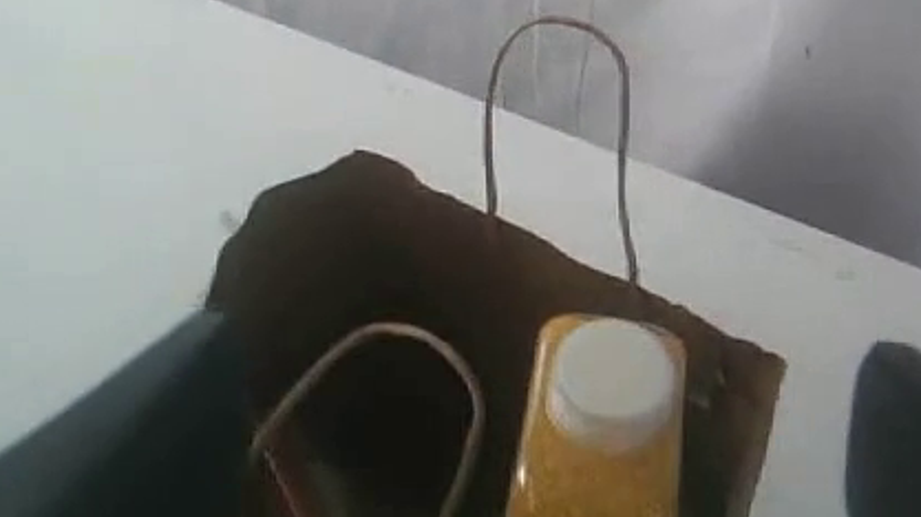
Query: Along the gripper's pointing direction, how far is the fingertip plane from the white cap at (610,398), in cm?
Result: around 19.0 cm
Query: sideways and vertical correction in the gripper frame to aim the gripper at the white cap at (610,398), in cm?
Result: 2.0 cm to the right, 13.2 cm down
